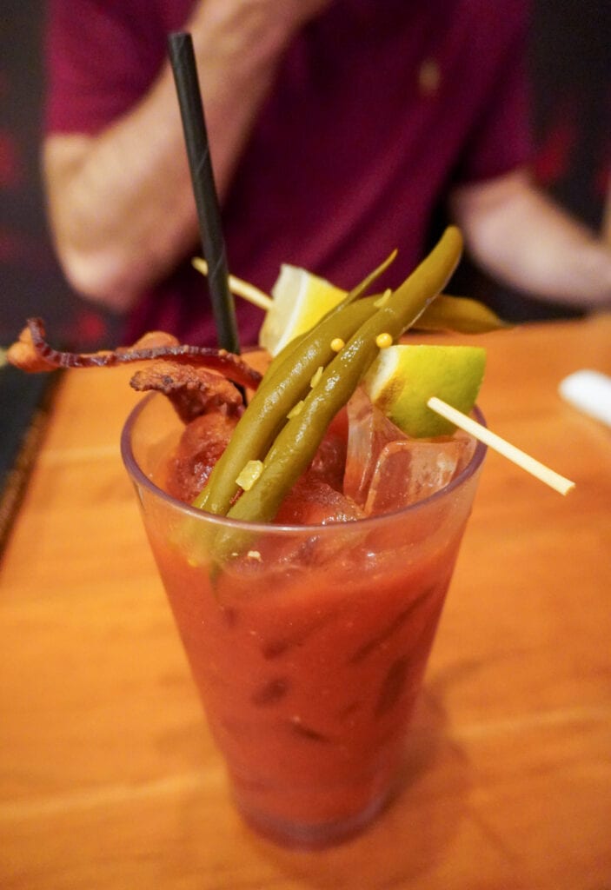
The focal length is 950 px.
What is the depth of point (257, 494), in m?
0.220
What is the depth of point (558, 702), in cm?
30.6
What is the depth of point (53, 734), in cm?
30.2
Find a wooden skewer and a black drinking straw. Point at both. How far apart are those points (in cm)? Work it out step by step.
Wooden skewer: pixel (431, 403), depth ~ 23.7 cm
Black drinking straw: pixel (202, 186), depth ~ 24.6 cm
Gap in the image plane ~ 8.1 cm
Depth gap = 24.6 - 23.7 = 0.9 cm
Total distance = sqrt(gap in the image plane**2 + depth gap**2) = sqrt(8.1**2 + 0.9**2) = 8.1 cm
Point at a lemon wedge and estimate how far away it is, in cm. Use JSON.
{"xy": [422, 381], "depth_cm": 23.8}
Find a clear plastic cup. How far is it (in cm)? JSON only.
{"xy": [303, 637], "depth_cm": 23.1}
